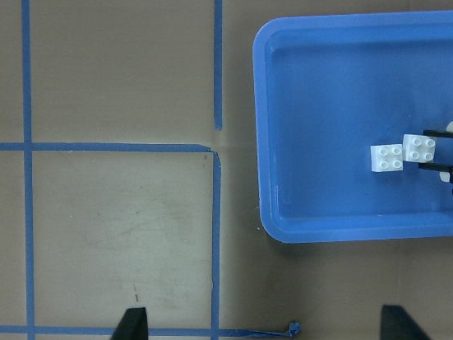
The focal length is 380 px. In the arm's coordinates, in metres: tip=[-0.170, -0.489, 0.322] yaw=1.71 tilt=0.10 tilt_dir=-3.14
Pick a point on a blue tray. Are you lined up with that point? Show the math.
Blue tray: at (346, 83)
Spot straight below the gripper: (245, 214)
Offset right in the image: about 0.131 m
Offset up in the image: about 0.163 m
Image right, in the arm's axes = (cos(yaw), sin(yaw)) = (cos(1.71), sin(1.71)) = (-0.139, 0.990)
Image up, in the arm's axes = (-sin(yaw), cos(yaw)) = (-0.990, -0.139)
Move = offset right * image right + offset up * image up = 0.131 * (-0.139, 0.990) + 0.163 * (-0.990, -0.139) = (-0.180, 0.107) m
Target = tip + move = (-0.170, -0.489) + (-0.180, 0.107) = (-0.350, -0.382) m
Distance to move = sqrt((-0.180)^2 + 0.107^2) = 0.209 m
Lined up (within 0.02 m)? 0.209 >= 0.02, so no
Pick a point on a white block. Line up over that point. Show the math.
White block: at (386, 156)
Spot straight below the gripper: (245, 214)
Offset right in the image: about 0.173 m
Offset up in the image: about 0.071 m
Image right, in the arm's axes = (cos(yaw), sin(yaw)) = (cos(1.71), sin(1.71)) = (-0.139, 0.990)
Image up, in the arm's axes = (-sin(yaw), cos(yaw)) = (-0.990, -0.139)
Move = offset right * image right + offset up * image up = 0.173 * (-0.139, 0.990) + 0.071 * (-0.990, -0.139) = (-0.094, 0.161) m
Target = tip + move = (-0.170, -0.489) + (-0.094, 0.161) = (-0.264, -0.328) m
Distance to move = sqrt((-0.094)^2 + 0.161^2) = 0.186 m
Lined up already (within 0.02 m)? 0.186 >= 0.02, so no
